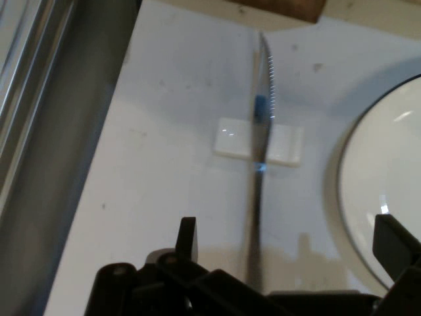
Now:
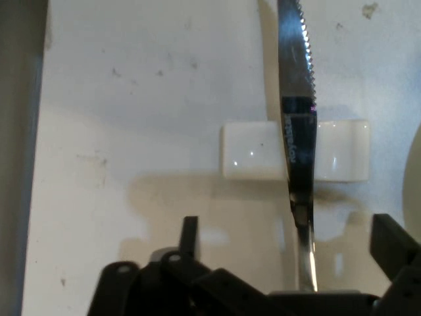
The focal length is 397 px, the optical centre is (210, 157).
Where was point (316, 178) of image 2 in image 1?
[268, 158]
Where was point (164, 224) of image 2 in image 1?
[173, 178]
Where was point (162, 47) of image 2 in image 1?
[192, 72]
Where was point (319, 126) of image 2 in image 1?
[274, 126]
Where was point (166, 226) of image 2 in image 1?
[174, 180]
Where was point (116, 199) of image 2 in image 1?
[147, 159]
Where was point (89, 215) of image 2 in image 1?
[128, 167]
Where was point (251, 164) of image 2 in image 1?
[232, 144]
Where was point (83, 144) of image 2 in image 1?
[133, 123]
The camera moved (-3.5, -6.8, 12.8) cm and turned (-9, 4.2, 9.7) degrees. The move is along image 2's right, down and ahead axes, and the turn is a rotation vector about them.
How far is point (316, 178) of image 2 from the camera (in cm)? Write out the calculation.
Match in image 1: (268, 158)
Lens distortion: small
Without the rotation = (268, 158) rotated by (9, -4.2, -9.7) degrees = (233, 88)
Parallax in y = 88 − 178 = -90 px
Pixels from centre = 88 − 157 = -69 px
Depth = (focal length × move down − pixels from centre × move ahead) ÷ parallax = (397 × (-6.8) − (-69) × 12.8) ÷ (-90) = (-2699.6 − (-883.2)) ÷ (-90) = -1816.4 ÷ (-90) = 20.2 cm
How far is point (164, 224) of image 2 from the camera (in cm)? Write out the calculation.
Match in image 1: (173, 178)
Lens distortion: small
Without the rotation = (173, 178) rotated by (9, -4.2, -9.7) degrees = (142, 124)
Parallax in y = 124 − 224 = -100 px
Pixels from centre = 124 − 157 = -33 px
Depth = (focal length × move down − pixels from centre × move ahead) ÷ parallax = (397 × (-6.8) − (-33) × 12.8) ÷ (-100) = (-2699.6 − (-422.4)) ÷ (-100) = -2277.2 ÷ (-100) = 22.8 cm
